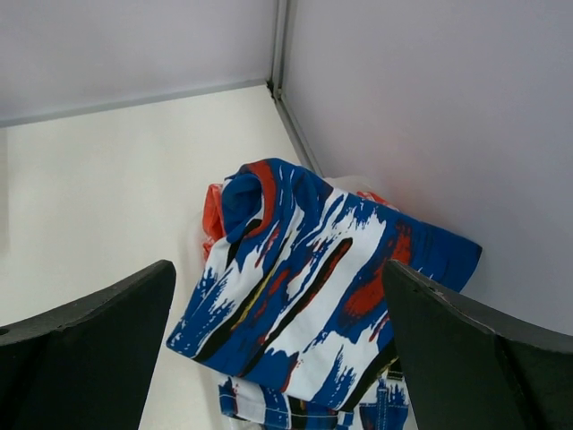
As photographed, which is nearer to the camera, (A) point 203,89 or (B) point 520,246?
(B) point 520,246

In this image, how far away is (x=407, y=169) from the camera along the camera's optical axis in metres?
0.41

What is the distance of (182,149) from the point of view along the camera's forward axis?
1.991 feet

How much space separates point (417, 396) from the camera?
110 millimetres

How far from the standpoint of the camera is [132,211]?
0.54 metres

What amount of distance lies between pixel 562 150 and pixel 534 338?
0.774ft

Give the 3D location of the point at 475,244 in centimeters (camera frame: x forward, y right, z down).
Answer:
(33.1, 18.0, 2.5)

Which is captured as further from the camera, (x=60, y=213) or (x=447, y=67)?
(x=60, y=213)

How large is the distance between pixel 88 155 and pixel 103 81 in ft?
0.46

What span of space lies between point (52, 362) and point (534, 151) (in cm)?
31.2

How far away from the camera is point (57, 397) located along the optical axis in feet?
0.24

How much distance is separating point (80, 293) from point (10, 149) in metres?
0.30

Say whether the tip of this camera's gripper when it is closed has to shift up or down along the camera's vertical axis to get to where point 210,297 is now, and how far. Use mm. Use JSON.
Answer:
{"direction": "down", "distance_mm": 48}

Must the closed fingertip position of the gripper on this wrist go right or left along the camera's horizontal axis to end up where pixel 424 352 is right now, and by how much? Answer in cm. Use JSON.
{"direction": "right", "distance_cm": 4.6}

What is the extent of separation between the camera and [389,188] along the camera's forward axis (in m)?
0.45

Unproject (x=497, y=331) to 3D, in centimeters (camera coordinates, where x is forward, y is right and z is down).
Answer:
(7.4, 4.5, 2.4)

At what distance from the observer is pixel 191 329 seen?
309 mm

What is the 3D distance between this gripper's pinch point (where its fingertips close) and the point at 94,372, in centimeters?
7.9

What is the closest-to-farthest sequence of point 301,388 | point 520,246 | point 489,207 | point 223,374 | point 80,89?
point 520,246, point 489,207, point 223,374, point 301,388, point 80,89

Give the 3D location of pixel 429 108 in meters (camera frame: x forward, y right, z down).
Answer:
(0.353, 0.145, -0.111)

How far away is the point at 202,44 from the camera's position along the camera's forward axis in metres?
0.62

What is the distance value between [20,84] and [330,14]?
0.51m

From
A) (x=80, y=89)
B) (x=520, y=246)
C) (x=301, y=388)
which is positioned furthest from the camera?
(x=80, y=89)

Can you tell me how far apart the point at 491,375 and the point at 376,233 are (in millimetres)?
248

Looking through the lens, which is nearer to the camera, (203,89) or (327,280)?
(327,280)

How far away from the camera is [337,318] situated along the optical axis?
34.2cm

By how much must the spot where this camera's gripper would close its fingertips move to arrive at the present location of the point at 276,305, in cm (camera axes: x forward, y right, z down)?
(20.1, -0.7, 6.7)
